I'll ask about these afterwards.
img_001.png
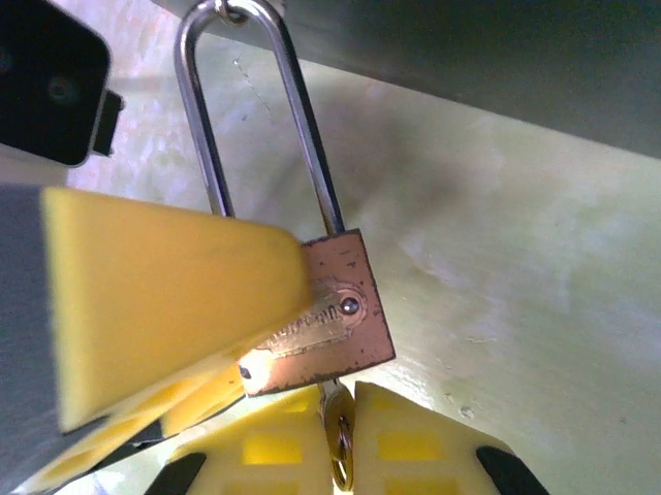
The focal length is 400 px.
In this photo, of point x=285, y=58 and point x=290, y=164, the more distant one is point x=290, y=164.
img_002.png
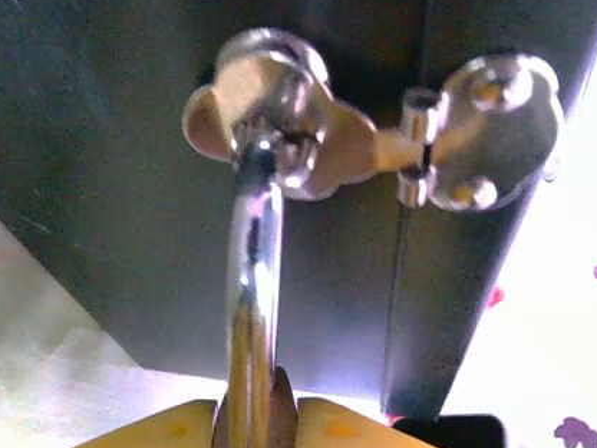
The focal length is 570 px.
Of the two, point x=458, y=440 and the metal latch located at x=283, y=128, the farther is point x=458, y=440.
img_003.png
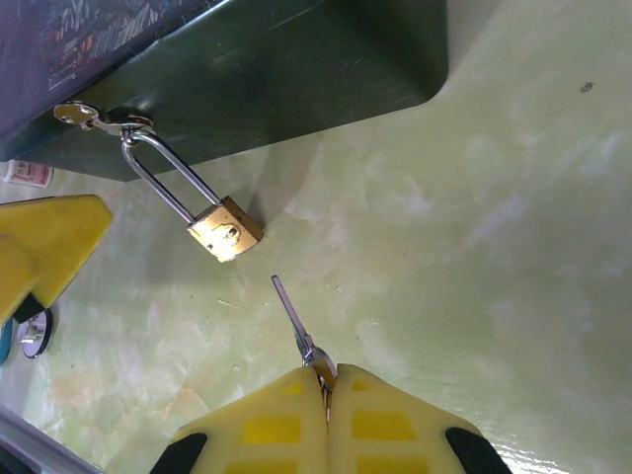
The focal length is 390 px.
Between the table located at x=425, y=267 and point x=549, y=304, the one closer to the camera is point x=549, y=304.
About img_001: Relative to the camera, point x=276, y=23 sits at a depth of 8 cm.
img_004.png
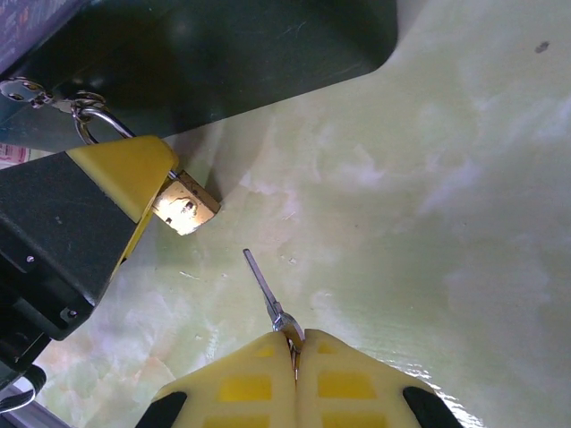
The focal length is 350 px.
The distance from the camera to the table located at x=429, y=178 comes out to 12 cm.
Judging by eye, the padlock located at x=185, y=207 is 17 cm from the camera.
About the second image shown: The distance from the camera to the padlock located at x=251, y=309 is 6 cm.
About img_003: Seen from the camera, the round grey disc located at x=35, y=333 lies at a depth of 33 cm.
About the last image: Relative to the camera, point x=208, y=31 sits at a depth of 10 cm.
